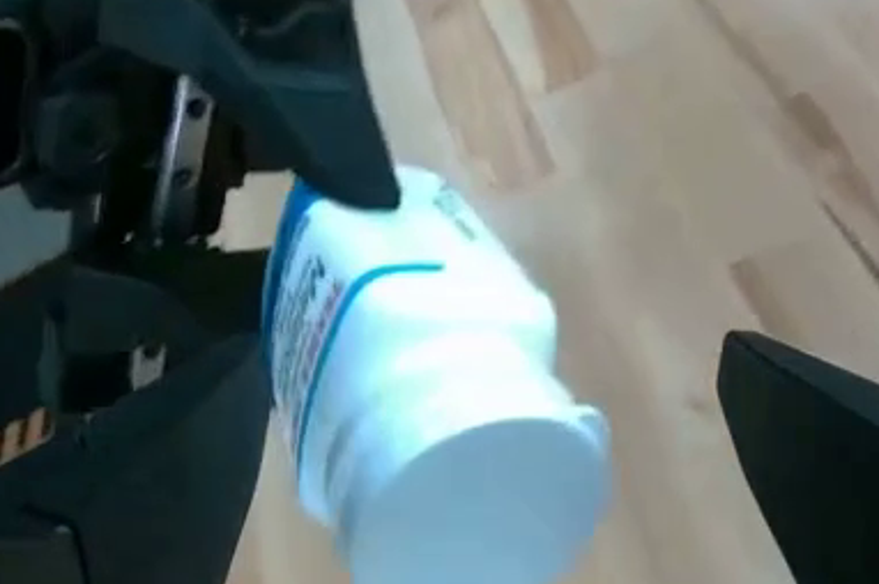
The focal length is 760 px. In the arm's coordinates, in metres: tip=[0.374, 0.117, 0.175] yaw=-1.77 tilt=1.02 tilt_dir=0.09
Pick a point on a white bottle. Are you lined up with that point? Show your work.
White bottle: at (449, 444)
Spot straight below the gripper: (514, 379)
Offset right in the picture ~ -0.008 m
Offset up in the picture ~ -0.010 m
Picture right, in the arm's axes = (cos(yaw), sin(yaw)) = (cos(-1.77), sin(-1.77)) = (-0.198, -0.980)
Picture up, in the arm's axes = (-sin(yaw), cos(yaw)) = (0.980, -0.198)
Move = offset right * picture right + offset up * picture up = -0.008 * (-0.198, -0.980) + (-0.010) * (0.980, -0.198) = (-0.008, 0.010) m
Goal = tip + move = (0.374, 0.117) + (-0.008, 0.010) = (0.366, 0.127) m
Length of the move = sqrt((-0.008)**2 + 0.010**2) = 0.013 m
Lined up (within 0.02 m)? 0.013 < 0.02, so yes
